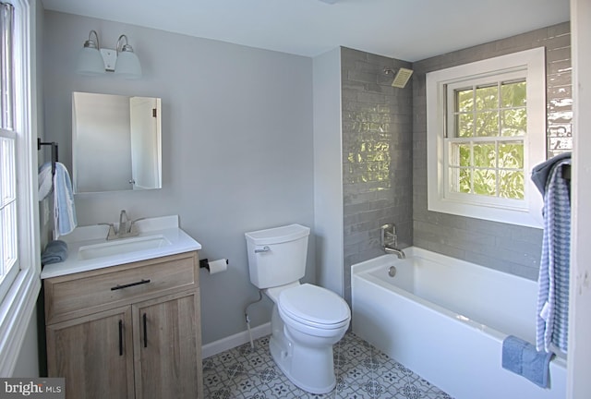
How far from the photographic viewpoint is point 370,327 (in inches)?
111

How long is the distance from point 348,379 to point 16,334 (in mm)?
1870

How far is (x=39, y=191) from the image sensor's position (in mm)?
1714

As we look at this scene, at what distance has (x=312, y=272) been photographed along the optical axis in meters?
3.15

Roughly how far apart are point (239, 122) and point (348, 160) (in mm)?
872

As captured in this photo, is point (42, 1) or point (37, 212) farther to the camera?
point (42, 1)

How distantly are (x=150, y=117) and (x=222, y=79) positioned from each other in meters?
0.58

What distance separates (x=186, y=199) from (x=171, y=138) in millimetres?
417

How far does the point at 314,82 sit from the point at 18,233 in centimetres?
228

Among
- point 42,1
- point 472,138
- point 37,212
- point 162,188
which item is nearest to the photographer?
point 37,212

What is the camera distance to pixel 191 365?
6.69 ft

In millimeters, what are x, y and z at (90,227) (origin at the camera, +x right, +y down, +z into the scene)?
(-1207, 165, 2193)

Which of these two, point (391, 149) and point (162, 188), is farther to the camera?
point (391, 149)

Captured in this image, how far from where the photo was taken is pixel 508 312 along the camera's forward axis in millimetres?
2705

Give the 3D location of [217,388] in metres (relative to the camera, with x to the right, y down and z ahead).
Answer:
(-0.48, 1.17, 2.32)

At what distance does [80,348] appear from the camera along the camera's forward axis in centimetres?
173

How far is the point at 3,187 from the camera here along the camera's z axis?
1.38 metres

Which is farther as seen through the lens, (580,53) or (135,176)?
(135,176)

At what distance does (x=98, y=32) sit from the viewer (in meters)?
2.16

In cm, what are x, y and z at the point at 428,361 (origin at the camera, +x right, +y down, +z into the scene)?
(84, 103, 238)

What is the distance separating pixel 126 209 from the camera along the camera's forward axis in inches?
90.8

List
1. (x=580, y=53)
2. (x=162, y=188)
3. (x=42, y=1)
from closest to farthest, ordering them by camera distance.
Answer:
(x=580, y=53) < (x=42, y=1) < (x=162, y=188)

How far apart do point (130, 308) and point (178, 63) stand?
154 cm
